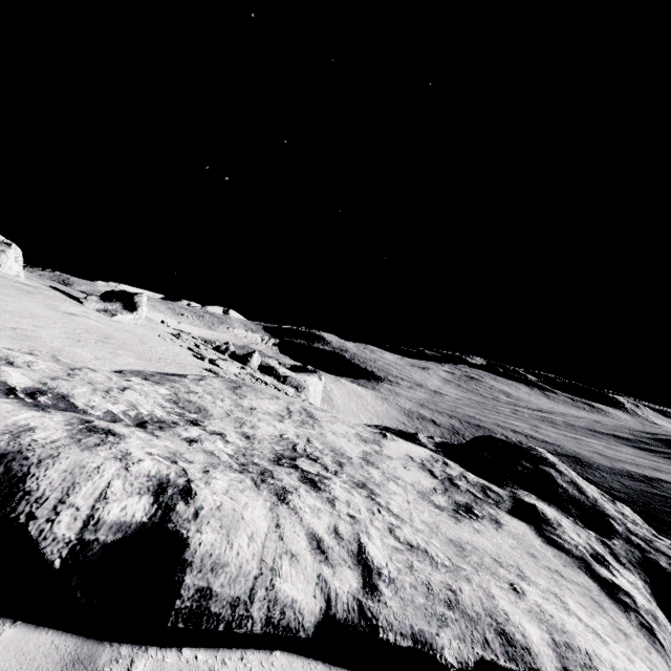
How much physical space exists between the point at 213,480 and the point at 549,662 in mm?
5505

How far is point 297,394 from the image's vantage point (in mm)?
34062

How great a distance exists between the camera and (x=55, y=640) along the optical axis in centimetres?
285

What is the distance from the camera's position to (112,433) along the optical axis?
455 cm

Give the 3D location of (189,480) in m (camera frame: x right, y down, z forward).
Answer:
(-1.86, 1.84, 4.26)

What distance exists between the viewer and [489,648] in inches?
183

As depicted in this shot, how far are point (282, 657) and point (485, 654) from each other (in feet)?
9.52

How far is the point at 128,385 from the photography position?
25.4 ft

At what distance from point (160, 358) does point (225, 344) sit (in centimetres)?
2749

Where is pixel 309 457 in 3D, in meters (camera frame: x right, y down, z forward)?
(-0.64, 3.05, 8.39)

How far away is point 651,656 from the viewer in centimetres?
634

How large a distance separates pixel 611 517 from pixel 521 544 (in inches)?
231

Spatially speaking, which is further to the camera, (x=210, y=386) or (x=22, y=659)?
(x=210, y=386)

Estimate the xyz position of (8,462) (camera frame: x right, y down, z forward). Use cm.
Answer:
(-333, 130, 342)

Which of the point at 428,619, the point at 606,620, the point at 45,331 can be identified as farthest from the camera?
the point at 45,331

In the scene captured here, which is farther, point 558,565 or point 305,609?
point 558,565

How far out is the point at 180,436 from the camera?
19.8 feet

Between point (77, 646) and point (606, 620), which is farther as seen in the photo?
point (606, 620)

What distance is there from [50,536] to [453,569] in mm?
5934

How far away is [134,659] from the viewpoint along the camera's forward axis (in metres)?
2.97

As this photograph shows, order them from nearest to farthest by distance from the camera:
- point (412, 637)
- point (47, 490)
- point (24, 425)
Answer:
point (47, 490) < point (24, 425) < point (412, 637)

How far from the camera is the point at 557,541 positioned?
8.99m

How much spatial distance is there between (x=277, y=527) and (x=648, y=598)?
10.2 meters
